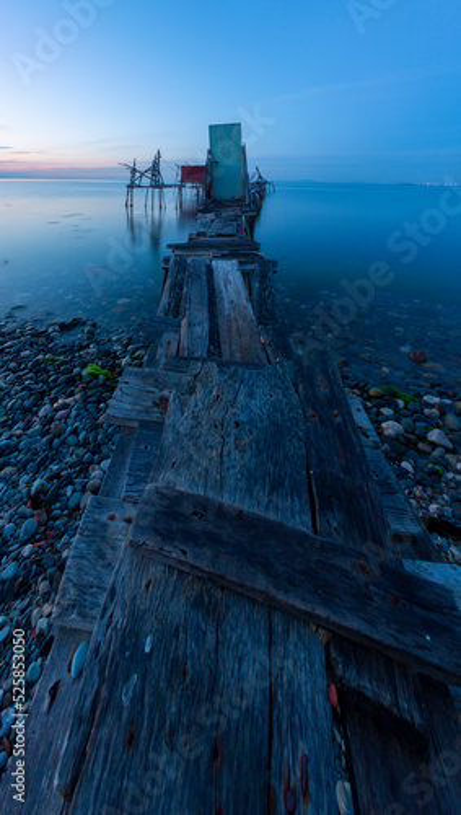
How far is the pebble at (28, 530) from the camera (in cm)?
364.6
